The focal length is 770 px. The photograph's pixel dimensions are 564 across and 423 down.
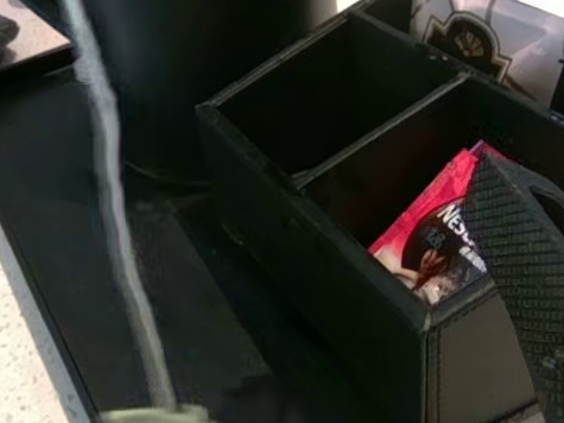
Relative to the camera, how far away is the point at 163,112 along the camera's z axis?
1.213 ft

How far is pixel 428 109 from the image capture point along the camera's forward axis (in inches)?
11.65

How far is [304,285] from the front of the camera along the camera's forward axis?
30.1 cm

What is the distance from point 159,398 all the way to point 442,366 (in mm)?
115

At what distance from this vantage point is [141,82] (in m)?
0.364

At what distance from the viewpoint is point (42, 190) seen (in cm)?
40.3

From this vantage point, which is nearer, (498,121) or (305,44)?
(498,121)

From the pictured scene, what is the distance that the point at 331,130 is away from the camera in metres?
0.383

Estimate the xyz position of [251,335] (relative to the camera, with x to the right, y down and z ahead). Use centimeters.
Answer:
(-1.4, 5.1, 32.1)

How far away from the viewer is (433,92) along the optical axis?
0.297m

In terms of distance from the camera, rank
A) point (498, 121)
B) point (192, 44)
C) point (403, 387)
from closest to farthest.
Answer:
point (403, 387), point (498, 121), point (192, 44)

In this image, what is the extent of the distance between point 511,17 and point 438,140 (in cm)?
5.5

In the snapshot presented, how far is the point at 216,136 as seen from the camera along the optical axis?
1.074 feet

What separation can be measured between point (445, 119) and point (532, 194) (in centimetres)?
19.1

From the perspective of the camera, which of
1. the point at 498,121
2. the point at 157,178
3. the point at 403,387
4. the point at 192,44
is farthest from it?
the point at 157,178

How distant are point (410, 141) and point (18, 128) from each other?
256 millimetres

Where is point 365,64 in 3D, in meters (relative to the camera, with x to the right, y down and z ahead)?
(0.036, -0.067, 0.362)

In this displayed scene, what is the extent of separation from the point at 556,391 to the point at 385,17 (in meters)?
0.280

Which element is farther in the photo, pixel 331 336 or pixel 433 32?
pixel 433 32

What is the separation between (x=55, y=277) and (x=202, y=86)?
0.114 m

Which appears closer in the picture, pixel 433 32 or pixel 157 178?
pixel 433 32

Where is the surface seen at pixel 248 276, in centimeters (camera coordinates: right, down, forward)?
(-1.6, 2.9, 34.5)

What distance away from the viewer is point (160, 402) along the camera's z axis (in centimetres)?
29.8
